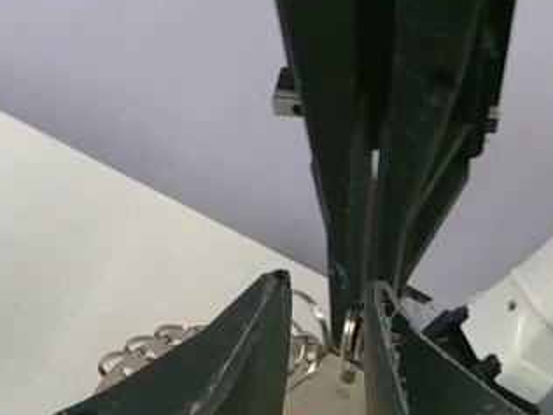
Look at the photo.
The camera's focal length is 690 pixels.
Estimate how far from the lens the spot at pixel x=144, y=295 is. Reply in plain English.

Approximately 570 mm.

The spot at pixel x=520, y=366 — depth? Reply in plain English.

Looks like 403 mm.

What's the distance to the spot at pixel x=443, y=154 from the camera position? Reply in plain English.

The spot at pixel x=443, y=154 sits about 211 mm away.

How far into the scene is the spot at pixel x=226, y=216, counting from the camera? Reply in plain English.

772 mm from the camera.

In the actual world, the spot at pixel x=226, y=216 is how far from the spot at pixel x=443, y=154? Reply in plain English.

Approximately 572 mm.

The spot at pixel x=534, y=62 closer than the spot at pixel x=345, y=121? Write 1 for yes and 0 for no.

0

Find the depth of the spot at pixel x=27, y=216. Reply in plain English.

585 mm or so.

